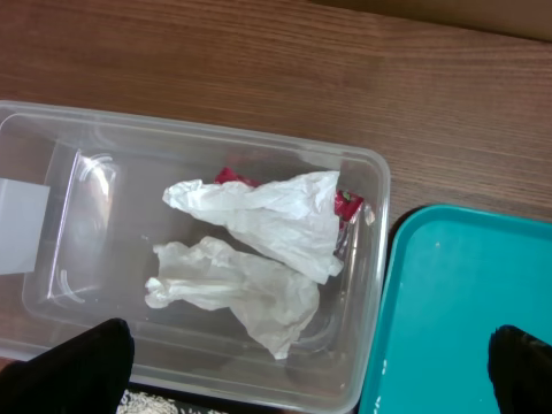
Operator: What's the range from the camera to the spot at pixel (542,246)?
Robot: Approx. 32.7 centimetres.
Operator: how far is it the spot at pixel (550,230) to the spot at pixel (542,246)
Robot: Approx. 1.7 centimetres.
Operator: What distance separates the spot at pixel (550,230) from the camera?
Robot: Approx. 32.1 centimetres.
